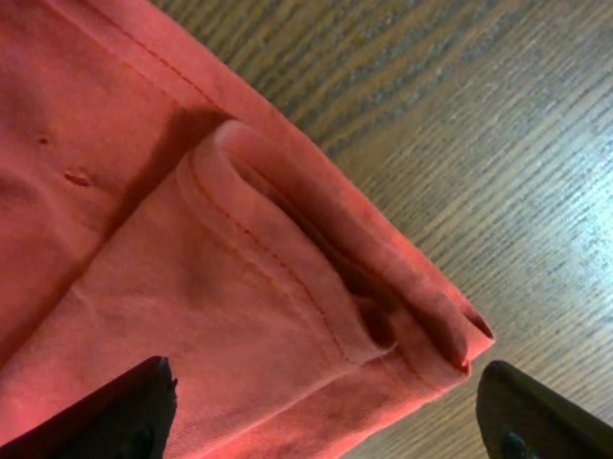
how much do i slide the jaws over and up or down so they're lined up on the red fabric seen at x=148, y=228

4.5 centimeters left, then 2.8 centimeters up

How far must you still advance to be level with the red fabric?

2.3 centimeters

